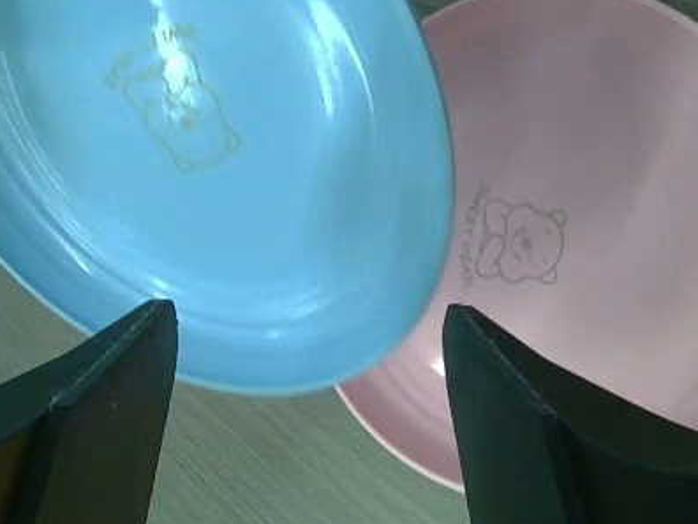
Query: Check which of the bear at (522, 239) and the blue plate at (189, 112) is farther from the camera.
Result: the bear
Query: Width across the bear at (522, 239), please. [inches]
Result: Approximately 1.3 inches.
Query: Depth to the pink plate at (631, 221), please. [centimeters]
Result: About 25.4 centimeters from the camera.
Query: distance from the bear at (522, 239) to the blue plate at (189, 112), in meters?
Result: Straight line: 0.146 meters.
